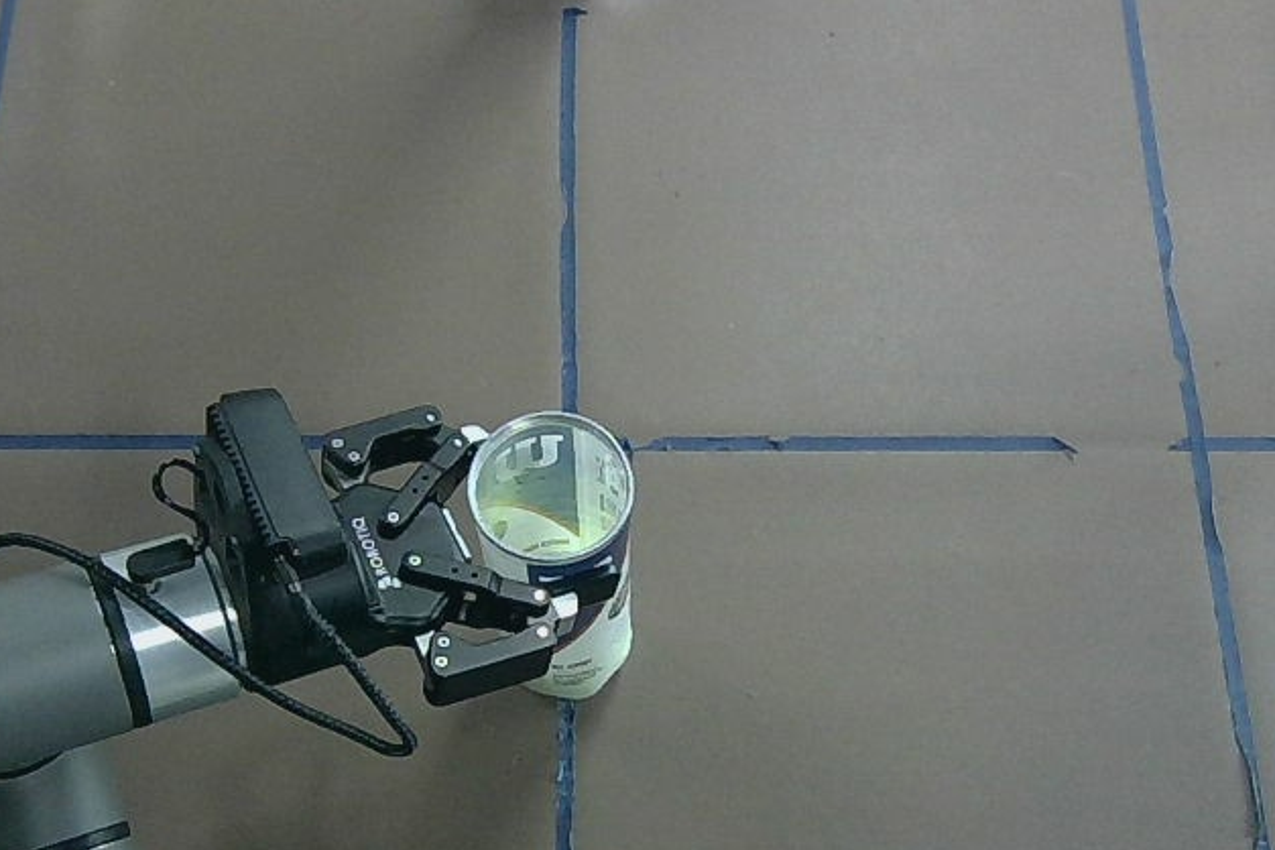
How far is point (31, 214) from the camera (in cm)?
95.3
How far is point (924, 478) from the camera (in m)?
0.89
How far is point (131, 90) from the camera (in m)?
0.99
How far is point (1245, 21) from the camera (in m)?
1.02
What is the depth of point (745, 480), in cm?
89.1
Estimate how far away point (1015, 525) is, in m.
0.89
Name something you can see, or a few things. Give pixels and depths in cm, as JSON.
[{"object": "white tennis ball can", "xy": [554, 493], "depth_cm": 74.0}]
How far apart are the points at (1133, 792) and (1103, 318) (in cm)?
31.7
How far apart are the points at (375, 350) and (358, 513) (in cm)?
30.7
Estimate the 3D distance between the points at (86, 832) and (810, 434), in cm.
49.3
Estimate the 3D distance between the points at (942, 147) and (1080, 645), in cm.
36.8
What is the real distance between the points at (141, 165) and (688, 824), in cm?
58.4
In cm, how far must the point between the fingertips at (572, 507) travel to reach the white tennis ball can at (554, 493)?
5.6
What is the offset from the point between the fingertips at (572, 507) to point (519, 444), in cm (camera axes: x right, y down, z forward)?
-2.6, -3.1, 0.7
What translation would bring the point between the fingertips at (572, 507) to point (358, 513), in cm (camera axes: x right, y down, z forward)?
-9.6, 0.6, -3.8
